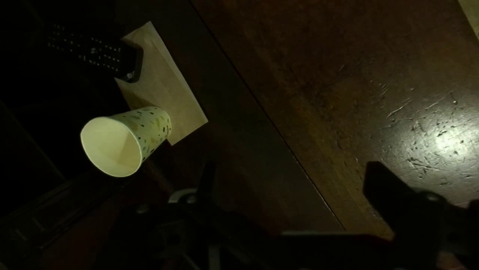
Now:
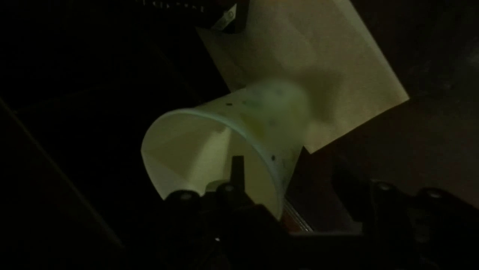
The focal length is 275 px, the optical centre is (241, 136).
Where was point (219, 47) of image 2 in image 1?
[126, 87]
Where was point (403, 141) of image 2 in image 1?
[208, 139]
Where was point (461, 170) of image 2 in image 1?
[229, 152]
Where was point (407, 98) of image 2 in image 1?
[207, 121]
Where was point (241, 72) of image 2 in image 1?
[137, 101]
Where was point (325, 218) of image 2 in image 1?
[180, 181]
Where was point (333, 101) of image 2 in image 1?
[180, 119]
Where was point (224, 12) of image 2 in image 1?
[127, 73]
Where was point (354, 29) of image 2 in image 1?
[186, 89]
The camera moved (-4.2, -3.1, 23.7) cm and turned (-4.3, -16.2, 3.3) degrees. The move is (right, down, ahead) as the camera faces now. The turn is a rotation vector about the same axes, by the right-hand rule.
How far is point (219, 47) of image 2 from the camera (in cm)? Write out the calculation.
In image 1: (126, 87)
Lens distortion: small
With the camera's turn undone = (126, 87) rotated by (4.3, 16.2, -3.3) degrees = (206, 74)
Parallax in y = 74 - 47 = 27 px
Pixels from centre = 74 - 136 = -62 px
Depth = (focal length * move down - pixels from centre * move ahead) / parallax = (275 * (-3.1) - (-62) * 23.7) / 27 = (-852.5 - (-1469.4)) / 27 = 616.9 / 27 = 22.8 cm
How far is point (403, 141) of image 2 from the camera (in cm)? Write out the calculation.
In image 1: (208, 139)
Lens distortion: small
With the camera's turn undone = (208, 139) rotated by (4.3, 16.2, -3.3) degrees = (286, 118)
Parallax in x = 286 - 403 = -117 px
Pixels from centre = 286 - 241 = 45 px
Depth = (focal length * move right - pixels from centre * move ahead) / parallax = (275 * (-4.2) - 45 * 23.7) / (-117) = (-1155 - 1066.5) / (-117) = -2221.5 / (-117) = 19.0 cm
